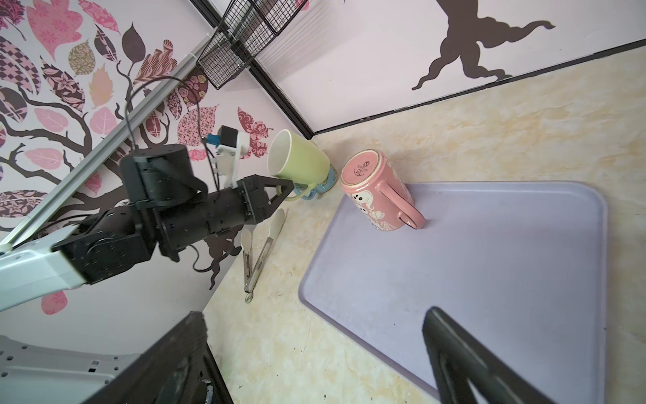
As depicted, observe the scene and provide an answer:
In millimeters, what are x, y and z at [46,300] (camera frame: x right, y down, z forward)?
(-647, 241, 545)

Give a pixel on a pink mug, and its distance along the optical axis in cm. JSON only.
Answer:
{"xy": [374, 185], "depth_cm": 34.7}

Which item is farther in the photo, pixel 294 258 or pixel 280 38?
pixel 280 38

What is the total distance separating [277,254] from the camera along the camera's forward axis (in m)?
0.613

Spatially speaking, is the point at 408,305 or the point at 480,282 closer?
the point at 480,282

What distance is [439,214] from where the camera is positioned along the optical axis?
36.9cm

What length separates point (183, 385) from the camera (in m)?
0.082

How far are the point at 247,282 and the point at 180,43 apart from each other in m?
0.699

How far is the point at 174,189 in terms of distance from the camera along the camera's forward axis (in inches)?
11.03

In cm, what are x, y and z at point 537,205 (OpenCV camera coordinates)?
(28.5, 1.4, 28.9)

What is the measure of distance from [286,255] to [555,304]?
47.7 cm

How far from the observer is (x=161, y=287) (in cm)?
69.0

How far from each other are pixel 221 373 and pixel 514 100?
764 mm

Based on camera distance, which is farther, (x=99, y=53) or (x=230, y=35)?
(x=230, y=35)

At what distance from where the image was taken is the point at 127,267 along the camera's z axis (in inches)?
11.17

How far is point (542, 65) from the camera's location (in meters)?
0.418

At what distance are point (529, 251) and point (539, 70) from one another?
0.362 meters

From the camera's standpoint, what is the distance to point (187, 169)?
28.8 centimetres
